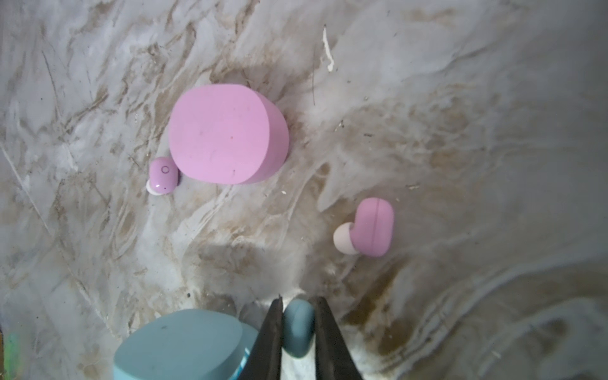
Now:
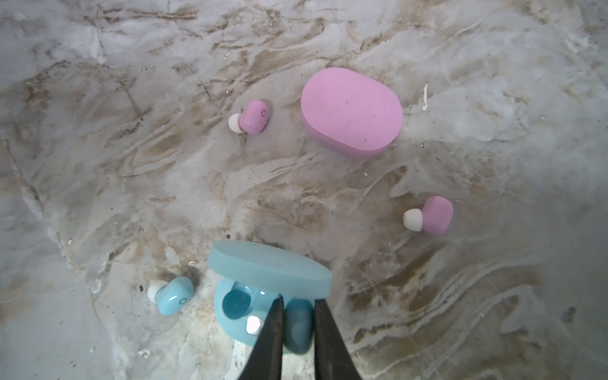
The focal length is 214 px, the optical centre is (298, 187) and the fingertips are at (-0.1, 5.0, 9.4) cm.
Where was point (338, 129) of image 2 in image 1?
[206, 170]
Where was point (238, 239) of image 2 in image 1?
[196, 296]
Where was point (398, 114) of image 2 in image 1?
[259, 117]
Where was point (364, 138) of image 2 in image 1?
[232, 170]
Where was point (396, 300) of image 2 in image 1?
[360, 343]
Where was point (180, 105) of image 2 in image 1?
[124, 184]
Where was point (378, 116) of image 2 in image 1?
[236, 134]
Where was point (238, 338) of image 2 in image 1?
out of view
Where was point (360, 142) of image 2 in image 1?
[230, 175]
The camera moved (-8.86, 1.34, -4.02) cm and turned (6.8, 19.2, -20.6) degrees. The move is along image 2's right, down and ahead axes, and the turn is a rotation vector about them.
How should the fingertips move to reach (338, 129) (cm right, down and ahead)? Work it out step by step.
Same point in image 1: (206, 170)
Lens distortion: small
Corrected for the turn = (206, 170) rotated by (-6.8, -19.2, 20.6) degrees = (117, 141)
Parallax in x = 117 - 338 = -221 px
Pixels from centre = 117 - 298 = -181 px
Depth = (focal length * move right - pixels from centre * move ahead) / parallax = (214 * (-8.86) - (-181) * (-4.02)) / (-221) = (-1896.04 - 727.62) / (-221) = -2623.66 / (-221) = 11.9 cm
Right of the camera: about 2.2 cm
Down from the camera: about -3.0 cm
From the fingertips = (right, down, depth) - fingertips = (2.2, -3.0, 11.9) - (-0.1, 5.0, 9.4) = (2.3, -8.0, 2.5) cm
Between the fingers? no
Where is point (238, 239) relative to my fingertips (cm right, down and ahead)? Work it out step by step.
Same point in image 1: (196, 296)
Lens distortion: small
Corrected for the turn = (196, 296) rotated by (-6.8, -19.2, 20.6) degrees = (17, 294)
Parallax in x = 17 - 238 = -221 px
Pixels from centre = 17 - 298 = -281 px
Depth = (focal length * move right - pixels from centre * move ahead) / parallax = (214 * (-8.86) - (-281) * (-4.02)) / (-221) = (-1896.04 - 1129.62) / (-221) = -3025.66 / (-221) = 13.7 cm
Right of the camera: about -3.8 cm
Down from the camera: about 3.1 cm
From the fingertips = (right, down, depth) - fingertips = (-3.8, 3.1, 13.7) - (-0.1, 5.0, 9.4) = (-3.7, -1.9, 4.3) cm
Between the fingers? no
